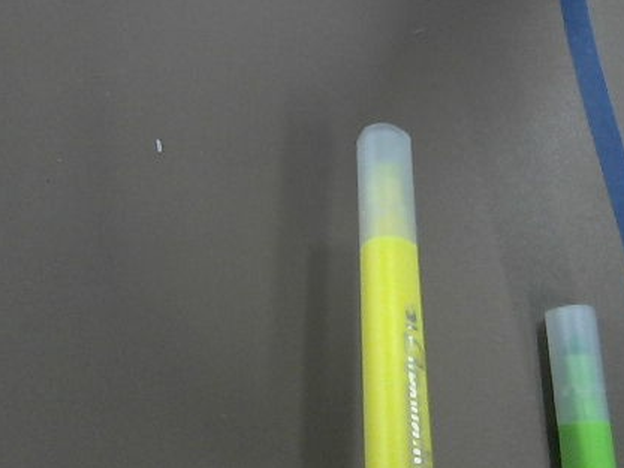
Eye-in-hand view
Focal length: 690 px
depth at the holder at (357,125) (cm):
Not in frame
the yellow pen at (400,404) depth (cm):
16.3
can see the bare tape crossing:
No
